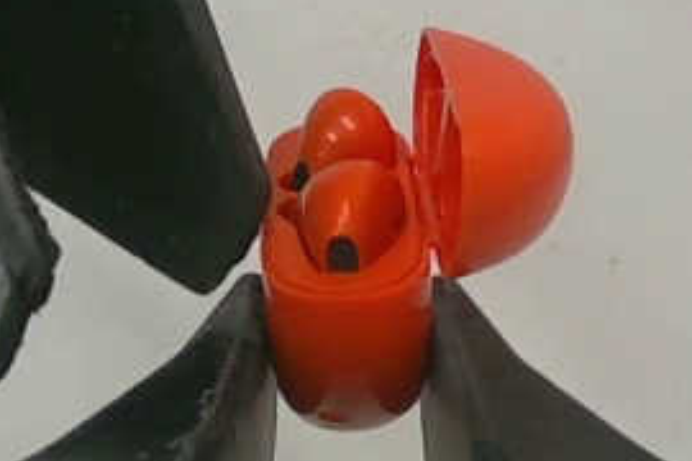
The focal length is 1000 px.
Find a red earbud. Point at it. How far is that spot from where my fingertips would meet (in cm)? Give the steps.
Where the fingertips would meet: pixel (353, 299), depth ≈ 14.9 cm
Red earbud: pixel (354, 213), depth ≈ 11.8 cm
Ahead = object depth − fingertip depth = 11.8 − 14.9 = -3.1 cm
Right of the fingertips ≈ 0.1 cm
Down from the fingertips ≈ -1.4 cm
Total distance = √(ahead² + right² + down²) = √((-3.1)² + 0.1² + (-1.4)²) = 3.4 cm
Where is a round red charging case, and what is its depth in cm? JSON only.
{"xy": [480, 175], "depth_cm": 10.9}
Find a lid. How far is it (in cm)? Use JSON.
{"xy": [493, 124], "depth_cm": 11.2}
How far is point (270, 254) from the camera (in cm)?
12.1
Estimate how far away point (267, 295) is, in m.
0.119
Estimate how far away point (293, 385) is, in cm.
12.1
